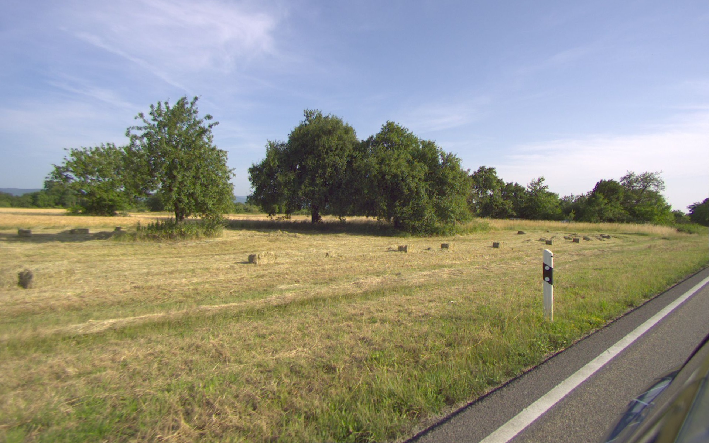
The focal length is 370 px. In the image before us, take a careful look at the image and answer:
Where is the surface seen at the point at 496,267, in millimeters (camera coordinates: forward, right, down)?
(13883, 5576, 1828)

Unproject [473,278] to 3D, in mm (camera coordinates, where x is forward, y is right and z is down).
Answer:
(11235, 3788, 1811)

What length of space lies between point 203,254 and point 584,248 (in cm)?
2308

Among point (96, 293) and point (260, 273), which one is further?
point (260, 273)

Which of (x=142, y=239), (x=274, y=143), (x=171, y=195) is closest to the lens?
(x=171, y=195)

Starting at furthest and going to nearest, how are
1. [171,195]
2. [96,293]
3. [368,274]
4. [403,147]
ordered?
1. [403,147]
2. [171,195]
3. [368,274]
4. [96,293]

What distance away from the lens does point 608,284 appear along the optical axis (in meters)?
8.58

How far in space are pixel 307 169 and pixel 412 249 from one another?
1951cm

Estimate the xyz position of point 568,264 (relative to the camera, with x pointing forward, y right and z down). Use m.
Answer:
(14.99, 8.96, 1.88)

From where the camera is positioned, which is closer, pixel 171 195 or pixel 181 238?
pixel 171 195

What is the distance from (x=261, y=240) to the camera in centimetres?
2135

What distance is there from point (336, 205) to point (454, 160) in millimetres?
11313

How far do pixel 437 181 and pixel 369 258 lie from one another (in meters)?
19.5

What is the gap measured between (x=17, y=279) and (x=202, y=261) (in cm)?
498

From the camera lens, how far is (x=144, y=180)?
17.5 metres

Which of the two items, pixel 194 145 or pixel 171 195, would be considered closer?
pixel 171 195

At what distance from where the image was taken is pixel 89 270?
34.5 feet

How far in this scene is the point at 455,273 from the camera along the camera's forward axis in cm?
1204

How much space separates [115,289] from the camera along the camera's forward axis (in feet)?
26.4

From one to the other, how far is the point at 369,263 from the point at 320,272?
2.84m

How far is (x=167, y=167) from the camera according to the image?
17.7m

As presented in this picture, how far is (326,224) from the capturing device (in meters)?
38.8

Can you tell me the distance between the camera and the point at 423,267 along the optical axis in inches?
515
